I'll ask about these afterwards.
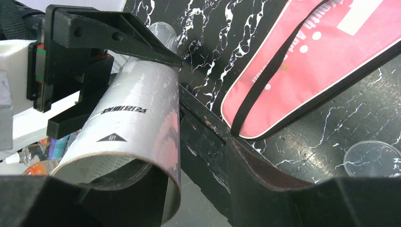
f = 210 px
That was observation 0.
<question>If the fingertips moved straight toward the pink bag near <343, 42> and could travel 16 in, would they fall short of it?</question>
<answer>no</answer>
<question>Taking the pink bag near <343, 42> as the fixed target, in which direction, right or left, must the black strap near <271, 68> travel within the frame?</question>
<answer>right</answer>
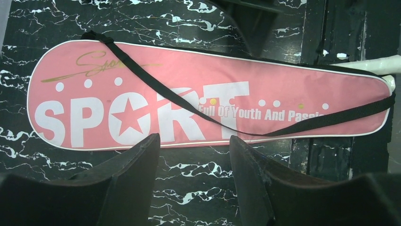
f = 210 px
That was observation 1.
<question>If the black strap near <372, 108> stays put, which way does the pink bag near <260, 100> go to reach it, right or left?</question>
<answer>right</answer>
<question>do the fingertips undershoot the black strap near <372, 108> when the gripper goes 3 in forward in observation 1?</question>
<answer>yes</answer>
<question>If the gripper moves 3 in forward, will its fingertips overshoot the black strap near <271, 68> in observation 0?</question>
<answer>no</answer>
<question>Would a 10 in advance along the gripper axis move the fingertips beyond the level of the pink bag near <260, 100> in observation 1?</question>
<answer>yes</answer>
